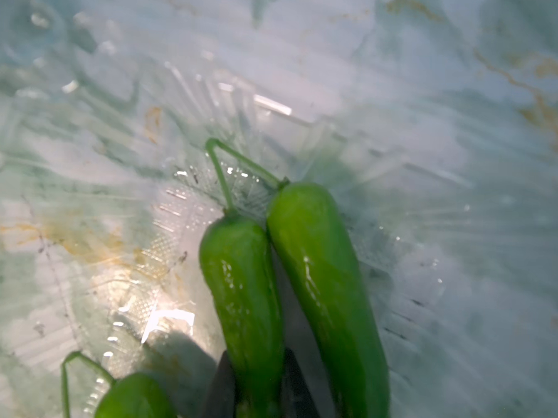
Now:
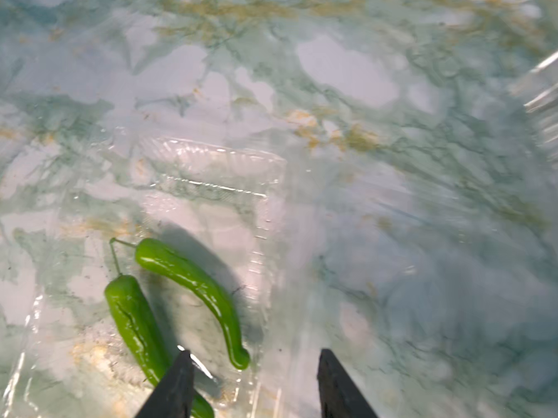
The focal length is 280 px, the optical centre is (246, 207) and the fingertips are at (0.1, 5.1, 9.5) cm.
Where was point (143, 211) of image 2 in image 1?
[155, 222]
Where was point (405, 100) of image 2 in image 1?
out of view
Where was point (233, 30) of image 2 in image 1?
out of view
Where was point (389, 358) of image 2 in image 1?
out of view
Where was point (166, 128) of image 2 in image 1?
[218, 47]
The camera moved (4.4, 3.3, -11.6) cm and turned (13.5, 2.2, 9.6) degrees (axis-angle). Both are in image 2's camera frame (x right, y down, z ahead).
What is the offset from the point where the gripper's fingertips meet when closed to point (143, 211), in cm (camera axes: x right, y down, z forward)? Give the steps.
Match in image 1: (155, 222)
Lens distortion: small
With the camera's turn undone = (155, 222) rotated by (-13.5, -2.2, -9.6) degrees = (148, 308)
Shift in y = 308 − 211 = 97 px
Pixels from centre = 308 − 207 = 101 px
Depth = (focal length × move down − pixels from centre × move ahead) ÷ shift = (280 × 3.3 − 101 × (-11.6)) ÷ 97 = (924 − (-1171.6)) ÷ 97 = 2095.6 ÷ 97 = 21.6 cm
Right of the camera = (x − centre x) × depth ÷ focal length = (143 − 246) × 21.6 ÷ 280 = -7.9 cm
Down from the camera = (y − centre y) × depth ÷ focal length = (211 − 207) × 21.6 ÷ 280 = 0.3 cm
From the fingertips = (right, down, depth) − fingertips = (-7.9, 0.3, 21.6) − (0.1, 5.1, 9.5) = (-8.0, -4.8, 12.1) cm
Between the fingers? no
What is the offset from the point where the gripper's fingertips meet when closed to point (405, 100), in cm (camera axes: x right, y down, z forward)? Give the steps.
Match in image 1: out of view, so can't triangulate
Depth ≈ 21.3 cm
Right of the camera ≈ 12.0 cm
Down from the camera ≈ -7.6 cm
From the fingertips = (right, down, depth) − fingertips = (12.0, -7.6, 21.3) − (0.1, 5.1, 9.5) = (11.9, -12.7, 11.8) cm
Between the fingers? no
